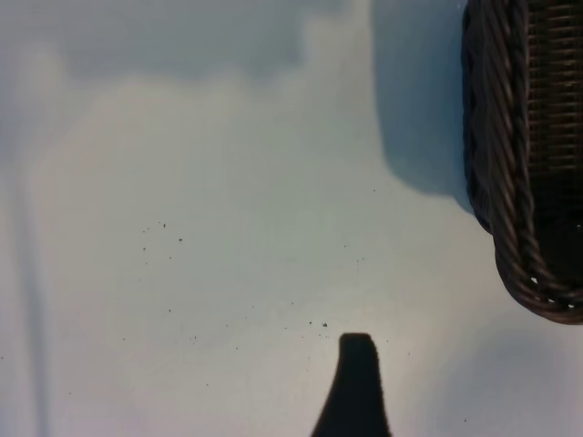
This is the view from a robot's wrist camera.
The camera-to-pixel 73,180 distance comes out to 31 cm.
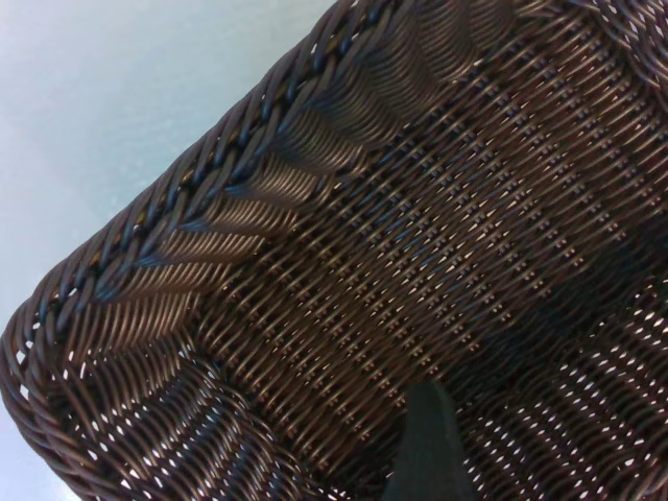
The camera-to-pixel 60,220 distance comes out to 30 cm.
